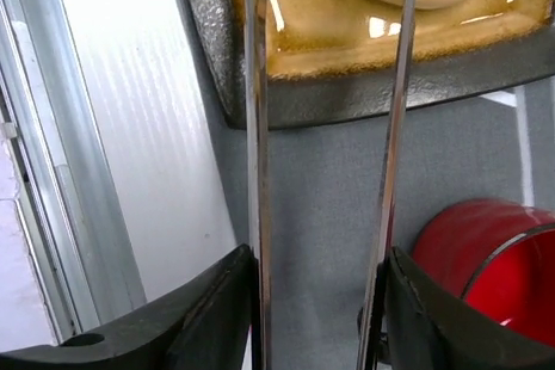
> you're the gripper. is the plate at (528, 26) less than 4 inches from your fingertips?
no
